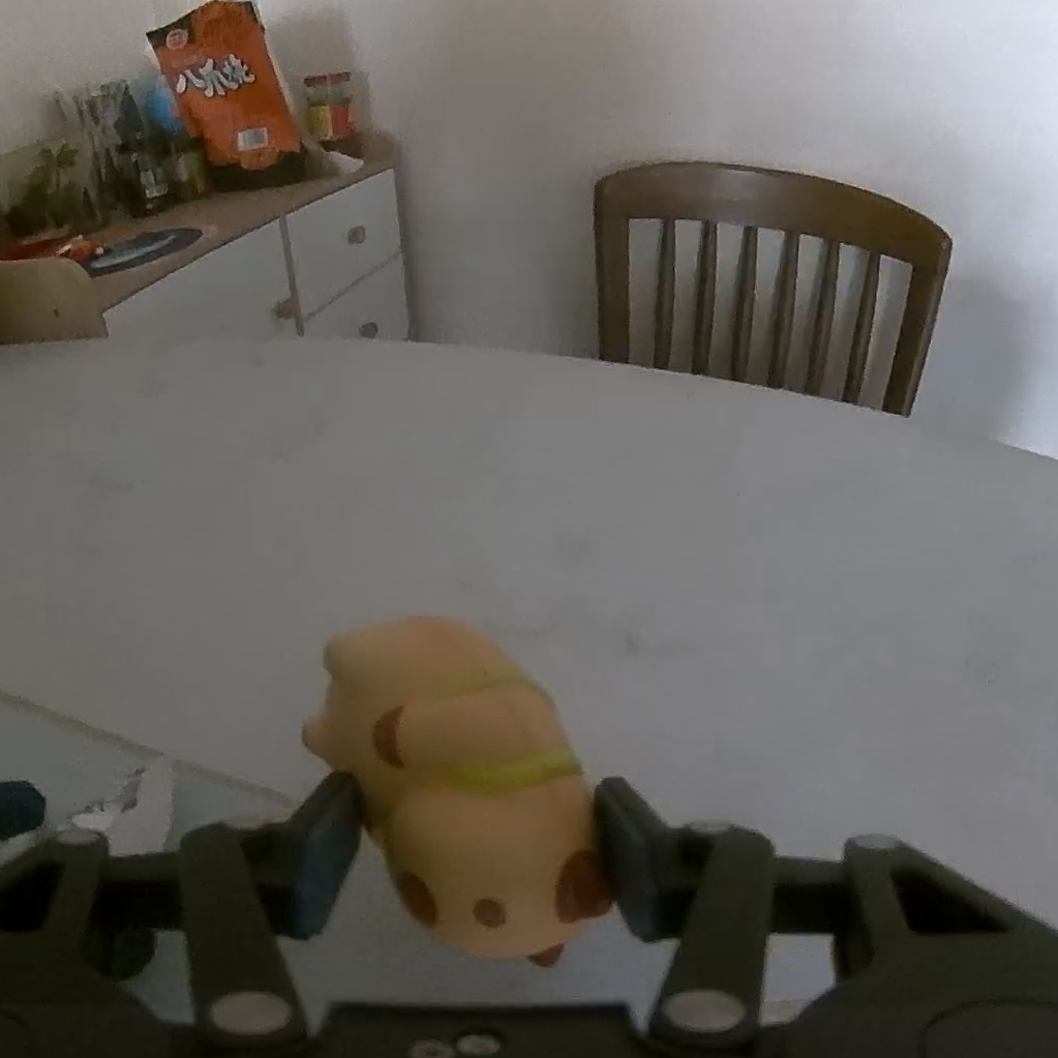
range to the toy pig at (x=460, y=760) ... 5 inches
the toy pig at (x=460, y=760) longest dimension ... 3 inches
